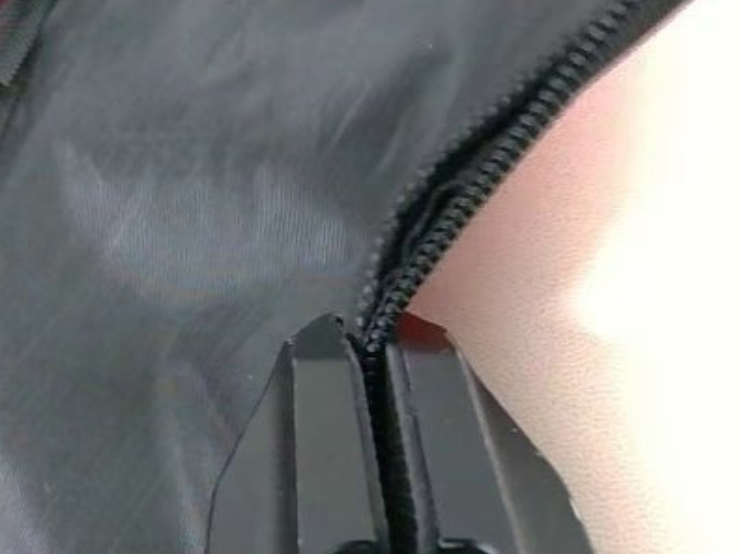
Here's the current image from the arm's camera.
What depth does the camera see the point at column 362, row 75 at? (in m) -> approximately 0.119 m
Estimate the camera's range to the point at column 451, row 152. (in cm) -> approximately 8.1 cm
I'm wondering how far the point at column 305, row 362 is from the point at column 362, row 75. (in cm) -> approximately 6.0 cm
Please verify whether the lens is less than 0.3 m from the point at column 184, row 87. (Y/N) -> Y
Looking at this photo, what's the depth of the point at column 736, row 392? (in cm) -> approximately 10.5 cm
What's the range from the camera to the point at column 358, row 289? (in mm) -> approximately 84 mm
